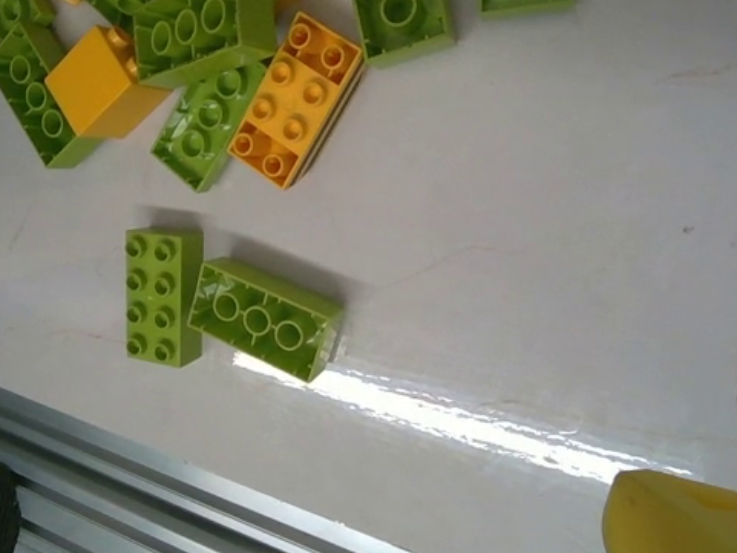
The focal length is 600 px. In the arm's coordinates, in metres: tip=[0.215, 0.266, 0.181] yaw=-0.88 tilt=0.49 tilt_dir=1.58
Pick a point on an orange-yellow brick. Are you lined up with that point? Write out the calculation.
Orange-yellow brick: at (317, 68)
Spot straight below the gripper: (461, 298)
Offset right in the image ≈ -0.058 m
Offset up in the image ≈ 0.091 m
Image right, in the arm's axes = (cos(yaw), sin(yaw)) = (cos(-0.88), sin(-0.88)) = (0.637, -0.771)
Image up, in the arm's axes = (-sin(yaw), cos(yaw)) = (0.771, 0.637)
Move = offset right × image right + offset up × image up = -0.058 × (0.637, -0.771) + 0.091 × (0.771, 0.637) = (0.033, 0.103) m
New position = tip + move = (0.215, 0.266) + (0.033, 0.103) = (0.248, 0.369) m
Length of the move = √(0.033² + 0.103²) = 0.108 m
Lined up (within 0.02 m)? 0.108 ≥ 0.02, so no
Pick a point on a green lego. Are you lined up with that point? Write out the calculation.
Green lego: at (279, 323)
Spot straight below the gripper: (461, 298)
Offset right in the image ≈ -0.073 m
Offset up in the image ≈ -0.013 m
Image right, in the arm's axes = (cos(yaw), sin(yaw)) = (cos(-0.88), sin(-0.88)) = (0.637, -0.771)
Image up, in the arm's axes = (-sin(yaw), cos(yaw)) = (0.771, 0.637)
Move = offset right × image right + offset up × image up = -0.073 × (0.637, -0.771) + (-0.013) × (0.771, 0.637) = (-0.057, 0.048) m
New position = tip + move = (0.215, 0.266) + (-0.057, 0.048) = (0.158, 0.314) m
Length of the move = √((-0.057)² + 0.048²) = 0.075 m
Lined up (within 0.02 m)? 0.075 ≥ 0.02, so no
